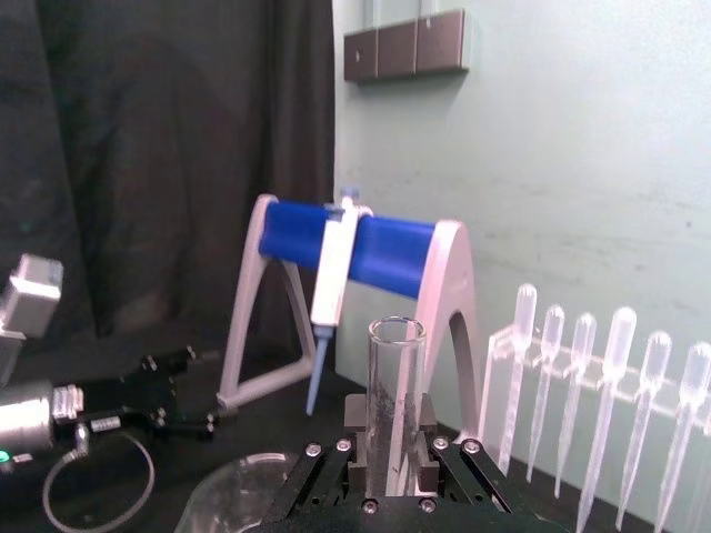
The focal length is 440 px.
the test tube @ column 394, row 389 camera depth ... 13.2 cm
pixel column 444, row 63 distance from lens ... 73.6 cm
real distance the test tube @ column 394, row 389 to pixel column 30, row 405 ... 35.6 cm
